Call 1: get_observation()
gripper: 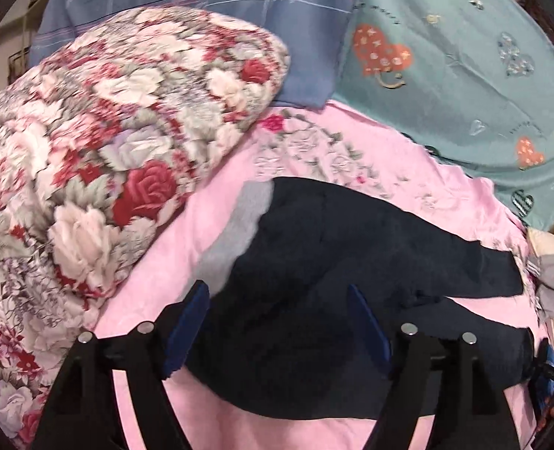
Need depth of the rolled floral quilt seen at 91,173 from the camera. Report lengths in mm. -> approximately 136 mm
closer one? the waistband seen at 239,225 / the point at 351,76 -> the waistband seen at 239,225
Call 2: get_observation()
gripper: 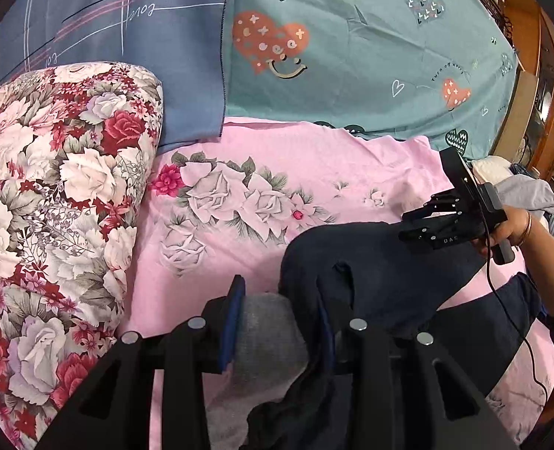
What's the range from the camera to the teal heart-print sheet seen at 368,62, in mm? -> approximately 387 mm
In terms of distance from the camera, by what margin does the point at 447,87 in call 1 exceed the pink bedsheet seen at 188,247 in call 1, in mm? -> approximately 141 mm
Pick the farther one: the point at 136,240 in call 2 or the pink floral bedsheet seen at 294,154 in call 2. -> the pink floral bedsheet seen at 294,154 in call 2
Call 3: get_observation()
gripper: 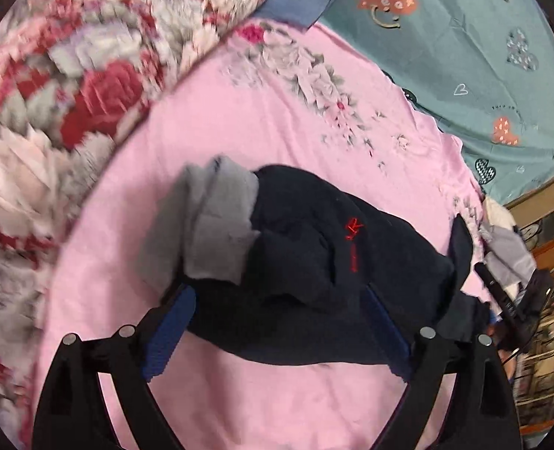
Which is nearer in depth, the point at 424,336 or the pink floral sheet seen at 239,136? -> the point at 424,336
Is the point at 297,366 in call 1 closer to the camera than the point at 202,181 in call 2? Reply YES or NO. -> YES
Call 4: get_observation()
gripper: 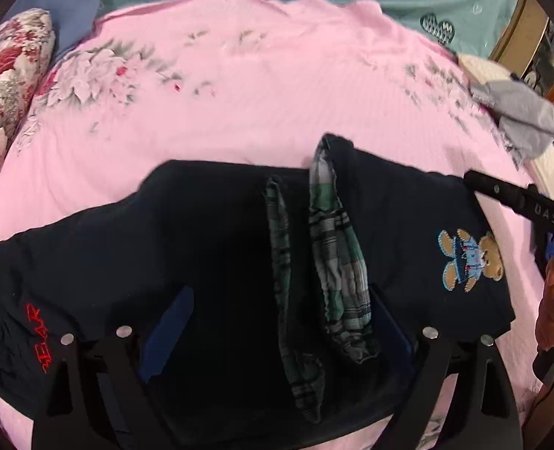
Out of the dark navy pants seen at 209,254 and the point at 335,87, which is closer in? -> the dark navy pants seen at 209,254
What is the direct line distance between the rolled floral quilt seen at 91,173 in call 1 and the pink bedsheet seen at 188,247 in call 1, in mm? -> approximately 126 mm
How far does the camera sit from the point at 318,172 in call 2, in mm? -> approximately 377 mm
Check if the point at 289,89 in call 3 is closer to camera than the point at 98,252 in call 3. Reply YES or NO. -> NO
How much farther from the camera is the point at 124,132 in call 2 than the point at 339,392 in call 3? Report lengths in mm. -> 33 mm
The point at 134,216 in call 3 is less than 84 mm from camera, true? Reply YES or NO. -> NO
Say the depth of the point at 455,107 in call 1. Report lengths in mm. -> approximately 393 mm
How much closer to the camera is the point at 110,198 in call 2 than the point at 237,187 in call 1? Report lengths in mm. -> 120 mm
